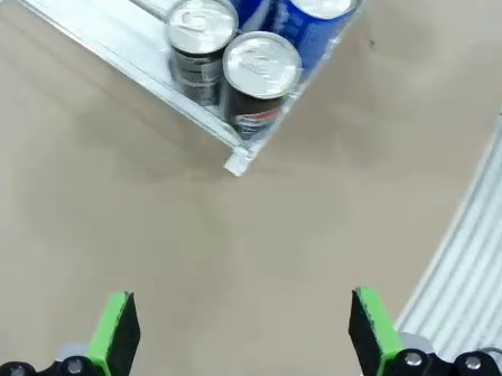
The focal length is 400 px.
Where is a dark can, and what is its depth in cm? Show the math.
Location: (261, 63)
Edges: (224, 83), (293, 87)
Span in the image = √((293 − 224)² + (87 − 83)²) = 69 px
Real span ≈ 4.8 cm
Distance from the camera = focal length × real span / span in the image = 400 × 4.8 / 69 = 27.8 cm
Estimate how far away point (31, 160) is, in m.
0.368
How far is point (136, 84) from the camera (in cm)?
39.0
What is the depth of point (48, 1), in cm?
39.2
